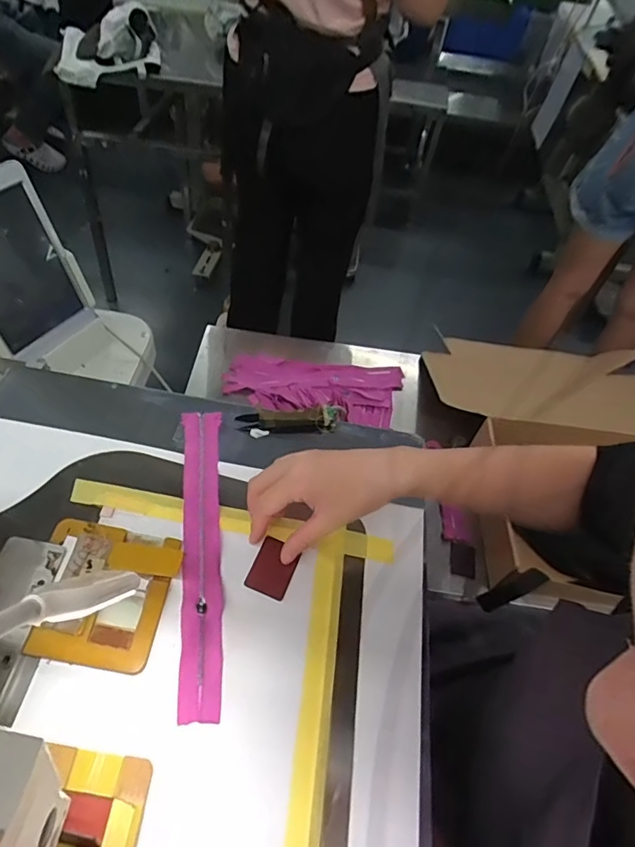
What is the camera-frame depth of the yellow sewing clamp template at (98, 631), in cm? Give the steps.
Edges: (123, 528), (87, 668)
Physical size parallel to the image plane ~ 11.6 cm
Size in pixels = sqrt((123 - 87)**2 + (668 - 528)**2) = 145 px
Focal length ~ 500 px
Depth = focal length * physical size / size in pixels = 500 * 11.6 / 145 = 40.0 cm
